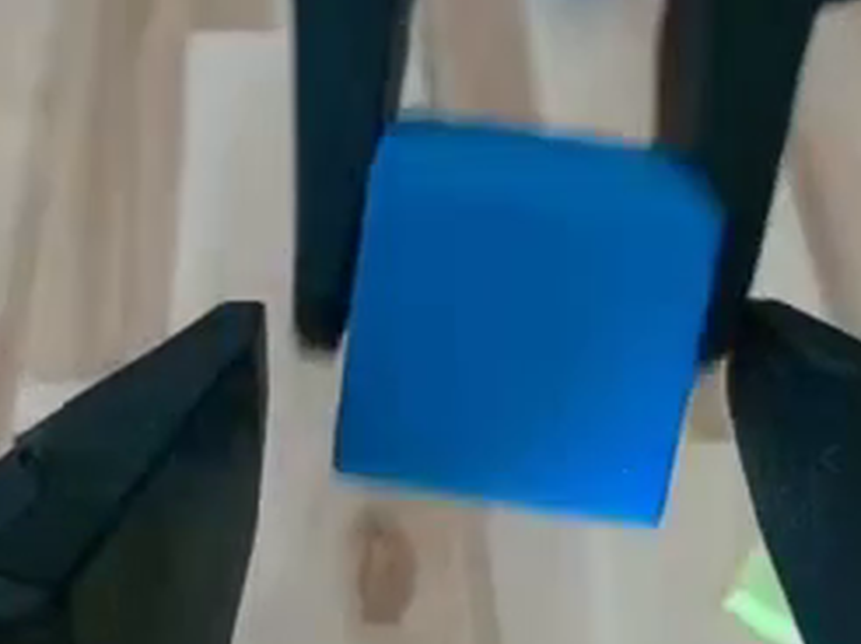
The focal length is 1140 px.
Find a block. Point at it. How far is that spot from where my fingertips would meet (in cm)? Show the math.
Where the fingertips would meet: at (512, 359), depth ~ 11.0 cm
Block: at (544, 236), depth ~ 10.6 cm
Ahead = object depth - fingertip depth = 10.6 - 11.0 = -0.4 cm
Right of the fingertips ~ 0.3 cm
Down from the fingertips ~ -1.2 cm
Total distance = sqrt(ahead**2 + right**2 + down**2) = sqrt((-0.4)**2 + 0.3**2 + (-1.2)**2) = 1.3 cm
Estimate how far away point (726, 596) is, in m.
0.324
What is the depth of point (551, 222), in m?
0.106
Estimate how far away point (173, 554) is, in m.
0.076
